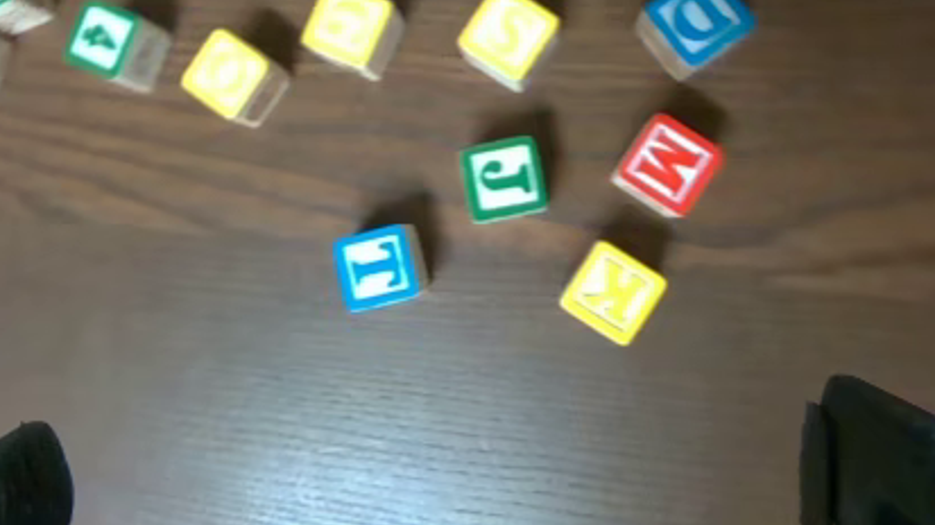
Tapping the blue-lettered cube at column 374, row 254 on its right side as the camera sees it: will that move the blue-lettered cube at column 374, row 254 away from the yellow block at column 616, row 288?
yes
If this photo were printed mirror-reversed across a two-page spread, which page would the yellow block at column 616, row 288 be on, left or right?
left
